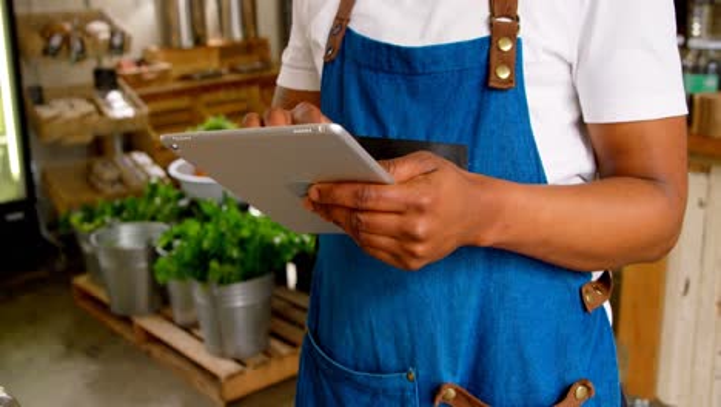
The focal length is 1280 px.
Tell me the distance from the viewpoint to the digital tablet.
1.15m
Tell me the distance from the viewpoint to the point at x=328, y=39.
1.28m
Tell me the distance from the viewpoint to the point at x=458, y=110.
1.21m
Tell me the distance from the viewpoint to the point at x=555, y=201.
1.15m
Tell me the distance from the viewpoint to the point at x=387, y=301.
1.25m
